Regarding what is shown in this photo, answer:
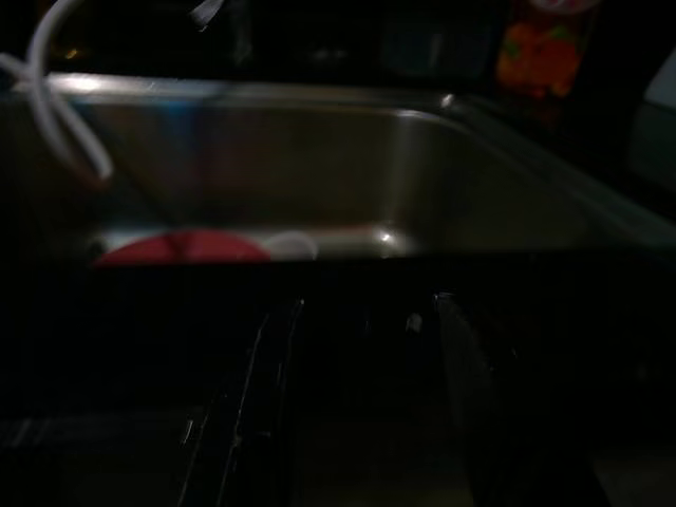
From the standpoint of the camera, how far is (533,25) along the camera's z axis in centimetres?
47.9

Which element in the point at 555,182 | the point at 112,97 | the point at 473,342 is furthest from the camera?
the point at 112,97

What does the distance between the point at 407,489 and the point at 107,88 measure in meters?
0.532

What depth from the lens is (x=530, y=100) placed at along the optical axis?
19.42 inches

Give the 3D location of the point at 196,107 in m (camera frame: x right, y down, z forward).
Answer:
(-0.164, -0.167, 0.501)

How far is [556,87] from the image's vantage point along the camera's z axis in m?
0.499

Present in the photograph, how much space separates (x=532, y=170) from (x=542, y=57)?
0.608 ft

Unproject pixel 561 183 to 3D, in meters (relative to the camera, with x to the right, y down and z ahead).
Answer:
(0.189, -0.056, 0.361)

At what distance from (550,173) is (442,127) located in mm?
178

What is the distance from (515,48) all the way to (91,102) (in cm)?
48.4

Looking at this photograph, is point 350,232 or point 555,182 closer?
point 555,182

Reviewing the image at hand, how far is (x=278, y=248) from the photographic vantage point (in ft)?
1.663

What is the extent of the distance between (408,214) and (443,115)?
134 millimetres

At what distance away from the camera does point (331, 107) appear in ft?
1.737

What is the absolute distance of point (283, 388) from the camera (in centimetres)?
6.9

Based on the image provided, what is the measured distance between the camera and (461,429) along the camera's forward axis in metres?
0.080

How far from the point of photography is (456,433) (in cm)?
8.1

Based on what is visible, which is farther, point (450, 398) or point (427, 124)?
point (427, 124)

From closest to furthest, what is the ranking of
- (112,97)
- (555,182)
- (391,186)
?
(555,182)
(112,97)
(391,186)

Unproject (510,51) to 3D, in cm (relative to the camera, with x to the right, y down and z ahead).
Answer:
(20.2, -23.1, 49.8)

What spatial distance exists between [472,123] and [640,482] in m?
0.449

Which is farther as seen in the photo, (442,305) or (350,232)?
(350,232)

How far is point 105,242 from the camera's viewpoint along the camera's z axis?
55.8 cm
